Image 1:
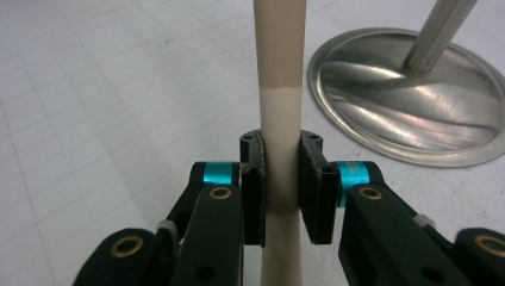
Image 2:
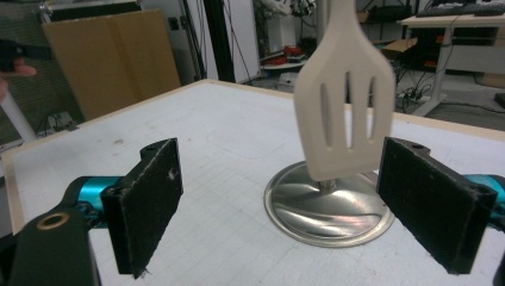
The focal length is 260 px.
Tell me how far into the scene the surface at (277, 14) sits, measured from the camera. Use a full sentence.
The surface at (277, 14) appears at a camera distance of 283.1 centimetres.

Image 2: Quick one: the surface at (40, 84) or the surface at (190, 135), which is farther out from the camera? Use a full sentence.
Between the surface at (190, 135) and the surface at (40, 84), the more distant from the lens is the surface at (40, 84).

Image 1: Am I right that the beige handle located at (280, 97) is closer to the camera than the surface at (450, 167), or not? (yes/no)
Yes.

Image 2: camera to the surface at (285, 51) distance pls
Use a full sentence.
In camera coordinates, the surface at (285, 51) has a depth of 304.7 centimetres.

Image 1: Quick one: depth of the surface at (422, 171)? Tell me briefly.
The surface at (422, 171) sits 15.2 centimetres from the camera.

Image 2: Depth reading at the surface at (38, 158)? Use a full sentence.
The camera sees the surface at (38, 158) at a depth of 51.2 centimetres.

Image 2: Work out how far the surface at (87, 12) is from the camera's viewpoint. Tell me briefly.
The depth of the surface at (87, 12) is 179.7 centimetres.

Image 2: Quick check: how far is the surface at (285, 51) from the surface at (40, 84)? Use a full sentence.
The distance separating the surface at (285, 51) and the surface at (40, 84) is roughly 247.8 centimetres.

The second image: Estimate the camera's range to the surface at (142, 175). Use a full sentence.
Seen from the camera, the surface at (142, 175) lies at a depth of 7.2 centimetres.

